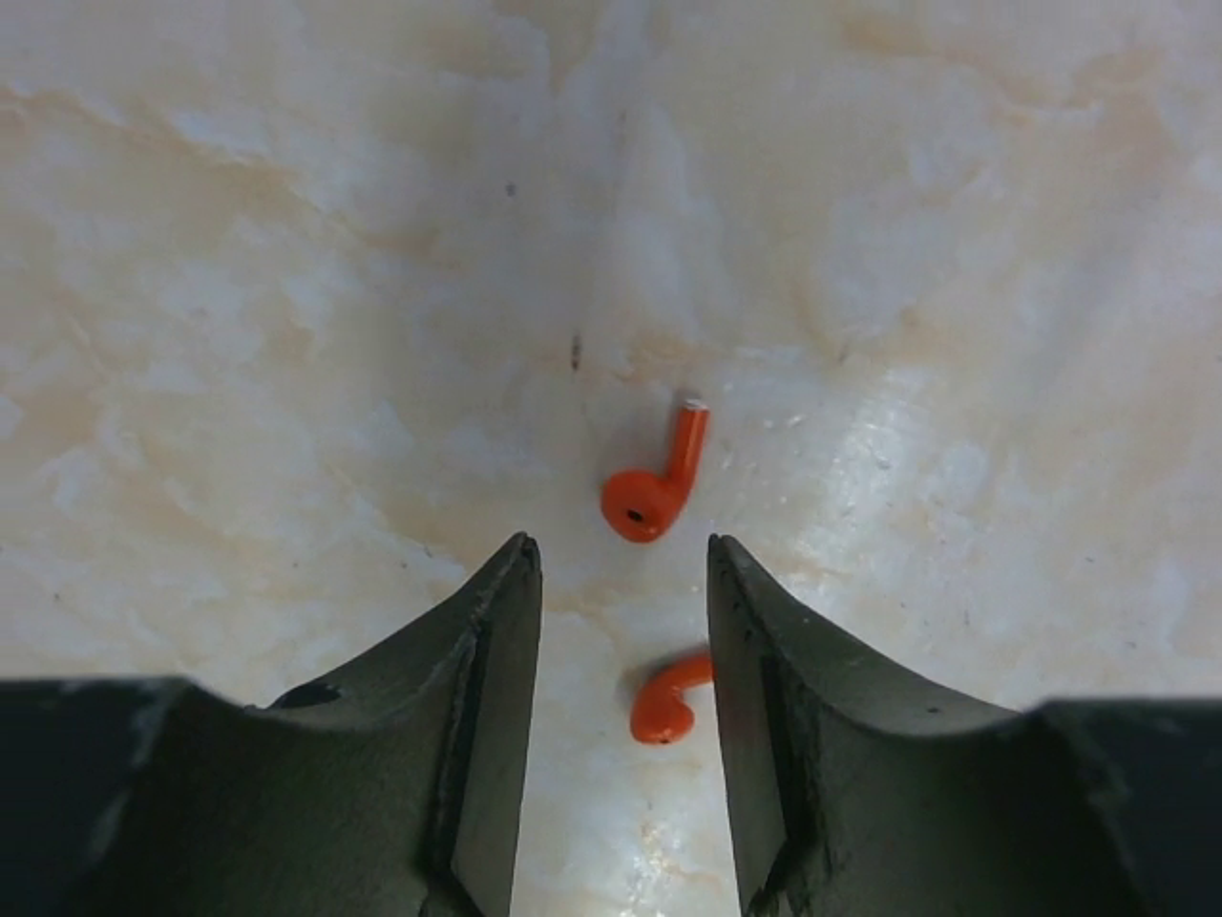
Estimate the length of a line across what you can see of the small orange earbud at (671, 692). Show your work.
Physical size ≈ 2.1 cm
Edge pixels: (651, 744), (684, 660)
Size in the image = √((684 - 651)² + (744 - 660)²) = 90 px
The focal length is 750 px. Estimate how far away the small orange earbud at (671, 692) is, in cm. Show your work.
Distance = focal length · physical size / size in the image = 750 · 2.1 / 90 = 17.5 cm
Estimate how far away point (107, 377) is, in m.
0.151
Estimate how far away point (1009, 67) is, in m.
0.140
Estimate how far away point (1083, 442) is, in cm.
16.6
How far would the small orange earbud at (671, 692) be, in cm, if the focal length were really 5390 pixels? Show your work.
Distance = focal length · physical size / size in the image = 5390 · 2.1 / 90 = 125.8 cm
